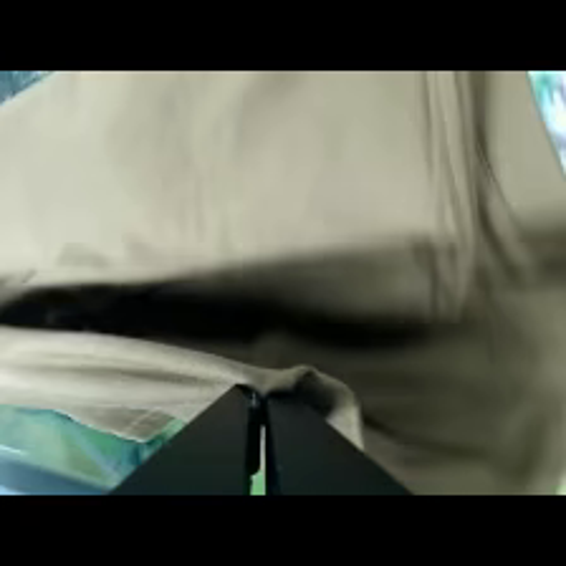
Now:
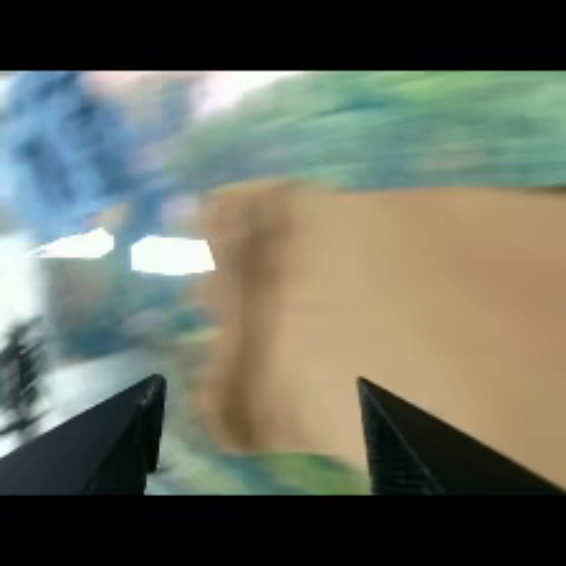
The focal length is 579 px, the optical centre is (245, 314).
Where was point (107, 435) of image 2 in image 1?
on the gripper
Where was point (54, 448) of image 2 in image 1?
on the gripper
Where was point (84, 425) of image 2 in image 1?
on the gripper
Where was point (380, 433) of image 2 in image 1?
on the gripper
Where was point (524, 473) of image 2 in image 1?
on the gripper
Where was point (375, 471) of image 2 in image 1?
on the gripper
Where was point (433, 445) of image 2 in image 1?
on the gripper
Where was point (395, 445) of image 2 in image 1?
on the gripper
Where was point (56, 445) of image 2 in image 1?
on the gripper
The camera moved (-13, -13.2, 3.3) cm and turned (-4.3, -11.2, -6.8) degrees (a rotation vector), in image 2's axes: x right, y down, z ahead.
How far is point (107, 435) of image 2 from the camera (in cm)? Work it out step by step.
Match in image 1: it moves with the camera, so can't triangulate
Depth ~ 12.2 cm
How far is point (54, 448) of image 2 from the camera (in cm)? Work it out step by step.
Match in image 1: it moves with the camera, so can't triangulate
Depth ~ 11.3 cm
